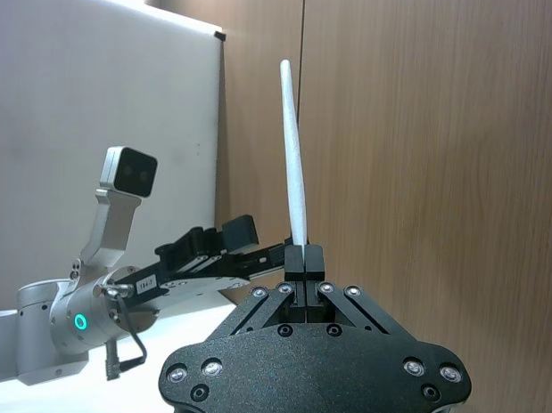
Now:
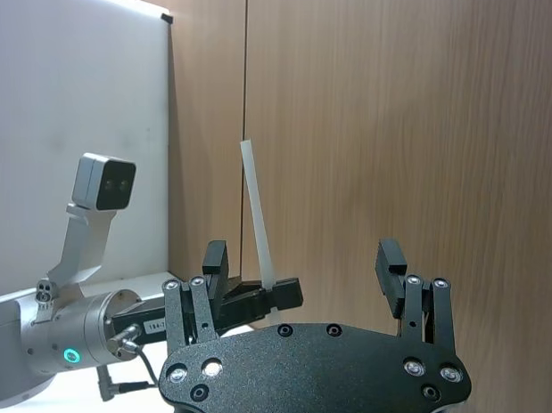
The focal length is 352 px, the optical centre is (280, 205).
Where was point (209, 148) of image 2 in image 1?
[257, 165]
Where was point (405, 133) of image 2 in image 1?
[481, 161]
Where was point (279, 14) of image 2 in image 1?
[338, 31]
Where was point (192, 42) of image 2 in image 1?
[244, 59]
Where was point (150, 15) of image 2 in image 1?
[203, 33]
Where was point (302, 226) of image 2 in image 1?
[357, 252]
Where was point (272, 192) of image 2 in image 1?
[324, 215]
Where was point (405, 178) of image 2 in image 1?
[480, 209]
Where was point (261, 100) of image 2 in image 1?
[316, 118]
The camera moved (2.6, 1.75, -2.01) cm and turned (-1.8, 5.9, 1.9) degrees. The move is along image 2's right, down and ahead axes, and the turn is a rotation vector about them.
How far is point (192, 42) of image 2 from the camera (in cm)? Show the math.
Same point in image 1: (244, 59)
Lens distortion: small
Corrected for the turn = (244, 59) rotated by (1.8, -5.9, -1.9) degrees = (201, 45)
Shift in x = 201 - 192 = 9 px, too small to triangulate
Estimated depth ≈ 76.7 cm
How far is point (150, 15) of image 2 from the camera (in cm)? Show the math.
Same point in image 1: (203, 33)
Lens distortion: small
Corrected for the turn = (203, 33) rotated by (1.8, -5.9, -1.9) degrees = (156, 17)
Shift in x = 156 - 150 = 6 px, too small to triangulate
Estimated depth ≈ 81.3 cm
